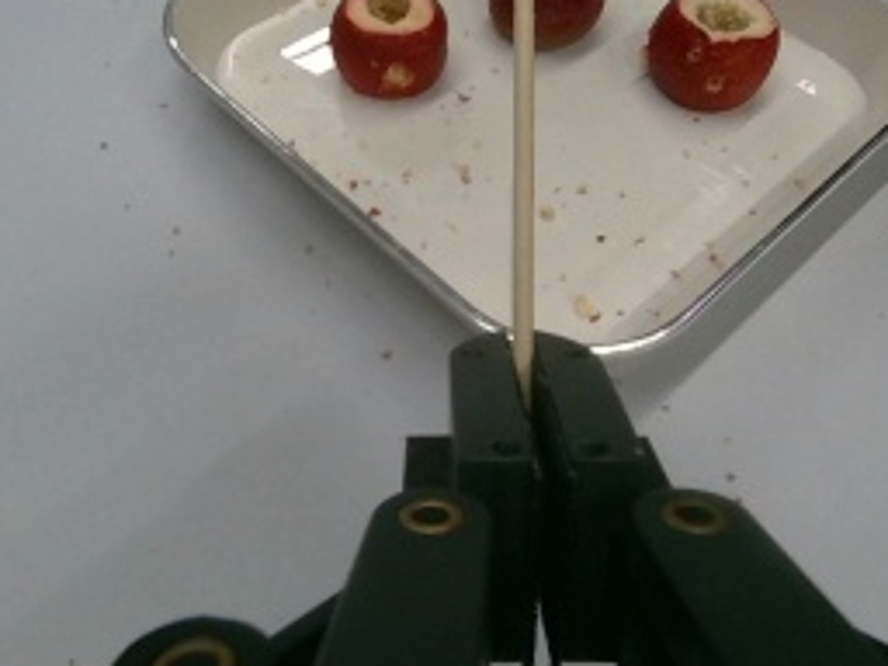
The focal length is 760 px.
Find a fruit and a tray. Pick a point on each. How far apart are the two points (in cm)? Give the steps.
Fruit: pixel (712, 32), depth: about 17.8 cm
Tray: pixel (678, 189), depth: about 17.8 cm
Offset across the image: about 3.8 cm
Depth offset = 17.8 - 17.8 = 0.0 cm
Total distance = sqrt(offset across the image^2 + depth offset^2) = sqrt(3.8^2 + 0.0^2) = 3.8 cm
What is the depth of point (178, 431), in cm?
14.5
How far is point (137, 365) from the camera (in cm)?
15.2
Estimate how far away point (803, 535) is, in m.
0.138
